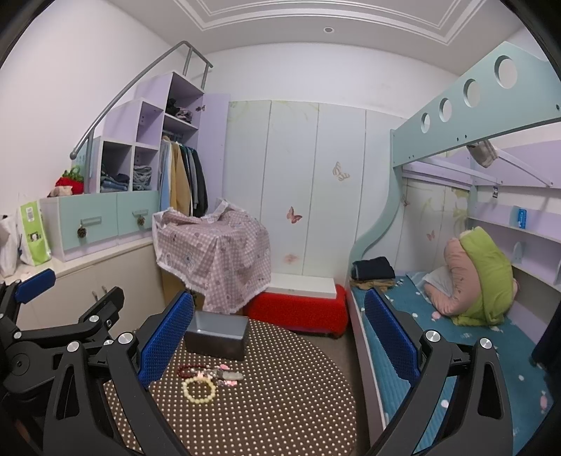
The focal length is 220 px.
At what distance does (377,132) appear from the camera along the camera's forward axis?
4.948 ft

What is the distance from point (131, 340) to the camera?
0.209 feet

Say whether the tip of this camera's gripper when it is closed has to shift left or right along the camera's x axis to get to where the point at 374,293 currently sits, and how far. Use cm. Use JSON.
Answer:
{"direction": "right", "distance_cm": 4.9}

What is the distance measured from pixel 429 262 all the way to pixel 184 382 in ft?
6.531

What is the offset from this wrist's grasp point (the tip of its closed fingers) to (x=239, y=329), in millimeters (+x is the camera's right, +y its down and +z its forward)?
(-84, 179, 321)

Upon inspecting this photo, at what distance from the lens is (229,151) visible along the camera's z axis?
1.746 m

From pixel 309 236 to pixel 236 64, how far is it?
178.1 cm

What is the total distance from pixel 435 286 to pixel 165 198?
6.399 ft

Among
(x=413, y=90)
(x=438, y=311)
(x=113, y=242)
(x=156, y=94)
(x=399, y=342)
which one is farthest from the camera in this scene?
(x=413, y=90)

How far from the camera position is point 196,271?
3.547ft

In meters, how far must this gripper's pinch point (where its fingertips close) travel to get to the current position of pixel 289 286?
1.502

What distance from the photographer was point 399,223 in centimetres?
159.3

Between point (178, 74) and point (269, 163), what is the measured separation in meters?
1.060

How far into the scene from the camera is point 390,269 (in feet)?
4.726

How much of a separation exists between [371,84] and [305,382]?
2.090 metres

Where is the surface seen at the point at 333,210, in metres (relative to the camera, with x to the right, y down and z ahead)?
(0.453, -0.183, 1.696)

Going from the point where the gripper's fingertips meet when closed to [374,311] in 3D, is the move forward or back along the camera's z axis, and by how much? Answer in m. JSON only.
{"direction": "back", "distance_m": 0.032}

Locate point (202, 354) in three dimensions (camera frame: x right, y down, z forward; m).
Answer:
(-0.173, 0.282, 0.429)

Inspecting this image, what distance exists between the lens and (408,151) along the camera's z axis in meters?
1.172

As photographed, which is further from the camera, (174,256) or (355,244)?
(355,244)

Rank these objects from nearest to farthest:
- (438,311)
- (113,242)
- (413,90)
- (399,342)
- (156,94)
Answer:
(399,342) < (113,242) < (438,311) < (156,94) < (413,90)

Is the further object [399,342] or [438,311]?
[438,311]

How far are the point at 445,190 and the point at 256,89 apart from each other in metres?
1.905

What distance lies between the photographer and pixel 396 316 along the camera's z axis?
0.268ft

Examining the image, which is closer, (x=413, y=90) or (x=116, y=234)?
(x=116, y=234)

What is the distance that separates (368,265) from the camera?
1509 millimetres

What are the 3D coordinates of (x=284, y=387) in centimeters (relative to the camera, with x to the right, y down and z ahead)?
(1.6, 30.8, 35.7)
